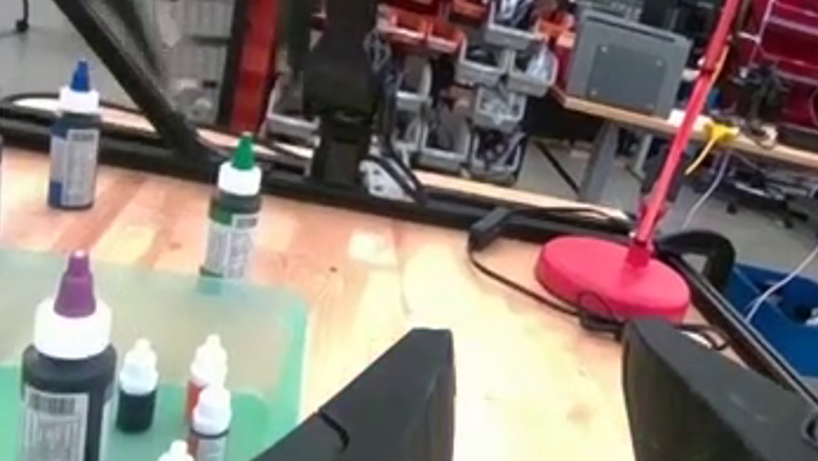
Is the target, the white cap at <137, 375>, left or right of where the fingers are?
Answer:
Left.
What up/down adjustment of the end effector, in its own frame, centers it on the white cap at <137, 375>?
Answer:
15.2 cm down.
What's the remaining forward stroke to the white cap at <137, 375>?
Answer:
23.0 cm.
